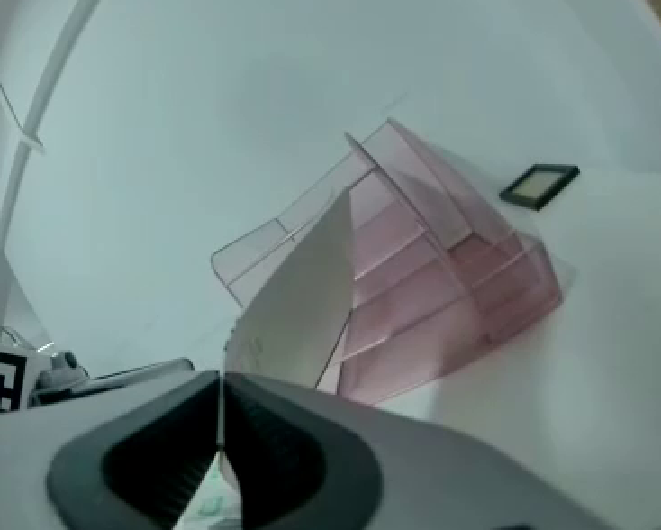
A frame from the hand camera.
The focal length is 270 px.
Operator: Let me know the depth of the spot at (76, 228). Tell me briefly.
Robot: Its depth is about 75.9cm.
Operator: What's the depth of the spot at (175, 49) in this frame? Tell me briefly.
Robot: I'd estimate 53.1cm.
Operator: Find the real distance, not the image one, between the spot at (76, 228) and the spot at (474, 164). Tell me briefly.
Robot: About 132.2cm, straight-line.
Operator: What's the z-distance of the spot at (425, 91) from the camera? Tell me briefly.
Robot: That's 53.1cm.
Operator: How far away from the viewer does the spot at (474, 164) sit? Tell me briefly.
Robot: It's roughly 56.7cm from the lens.
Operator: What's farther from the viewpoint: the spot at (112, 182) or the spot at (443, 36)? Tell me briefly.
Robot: The spot at (112, 182) sits farther back.
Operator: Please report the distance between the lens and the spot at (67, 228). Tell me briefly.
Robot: I'd say 77.0cm.
